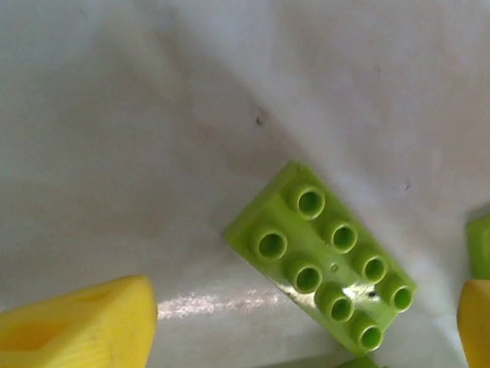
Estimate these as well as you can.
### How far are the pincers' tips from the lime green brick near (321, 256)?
~0.029 meters

